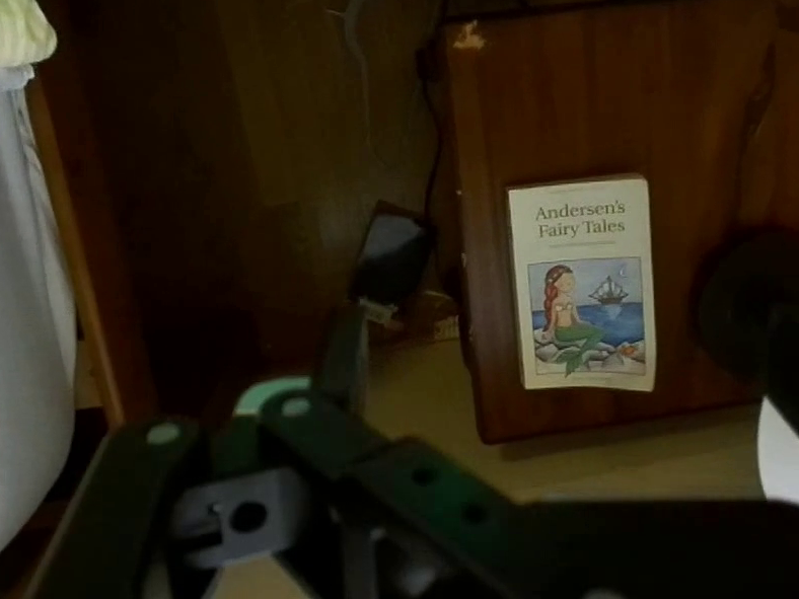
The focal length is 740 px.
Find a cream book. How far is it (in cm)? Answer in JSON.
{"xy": [577, 220], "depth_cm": 68.6}
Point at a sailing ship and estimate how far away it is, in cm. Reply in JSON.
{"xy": [609, 293], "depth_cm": 69.7}
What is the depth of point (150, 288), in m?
1.236
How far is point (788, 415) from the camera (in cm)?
15.2
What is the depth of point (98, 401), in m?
0.706
